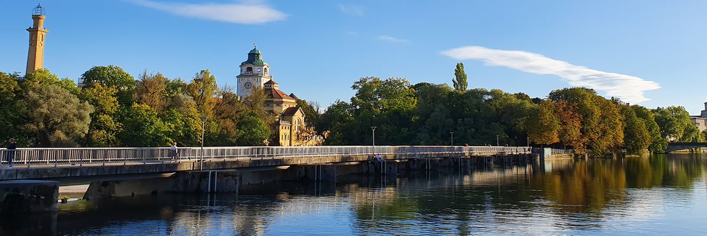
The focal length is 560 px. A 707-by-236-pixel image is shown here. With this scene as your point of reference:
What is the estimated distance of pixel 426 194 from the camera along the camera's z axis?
37.0 metres

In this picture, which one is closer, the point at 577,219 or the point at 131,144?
the point at 577,219

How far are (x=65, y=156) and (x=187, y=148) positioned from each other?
7908 millimetres

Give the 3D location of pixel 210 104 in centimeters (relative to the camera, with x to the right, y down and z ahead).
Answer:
(-1844, -178, 7175)

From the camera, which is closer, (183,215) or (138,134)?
(183,215)

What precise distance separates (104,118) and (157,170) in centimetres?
2676

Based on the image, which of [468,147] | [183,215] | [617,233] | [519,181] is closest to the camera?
[617,233]

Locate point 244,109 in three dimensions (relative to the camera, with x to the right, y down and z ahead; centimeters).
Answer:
(-1514, -118, 7731)

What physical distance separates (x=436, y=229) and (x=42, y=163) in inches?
727

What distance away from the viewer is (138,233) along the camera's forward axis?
20.7m

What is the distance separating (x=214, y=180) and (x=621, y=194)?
26.6 metres

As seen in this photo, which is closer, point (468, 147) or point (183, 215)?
point (183, 215)

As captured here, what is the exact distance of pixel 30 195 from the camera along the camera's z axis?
24.0 metres

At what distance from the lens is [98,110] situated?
2178 inches

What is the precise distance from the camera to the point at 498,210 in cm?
2845

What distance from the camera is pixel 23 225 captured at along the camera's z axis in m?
21.8

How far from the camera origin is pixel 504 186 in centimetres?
4353

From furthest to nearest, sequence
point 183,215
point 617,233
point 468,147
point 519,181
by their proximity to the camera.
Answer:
point 468,147 → point 519,181 → point 183,215 → point 617,233

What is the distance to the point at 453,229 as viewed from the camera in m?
22.3

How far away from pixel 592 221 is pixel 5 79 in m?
48.9

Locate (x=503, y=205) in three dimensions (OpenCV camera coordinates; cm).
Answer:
(827, 479, 3077)

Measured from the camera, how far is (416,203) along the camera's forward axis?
1242 inches

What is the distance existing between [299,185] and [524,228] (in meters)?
24.1
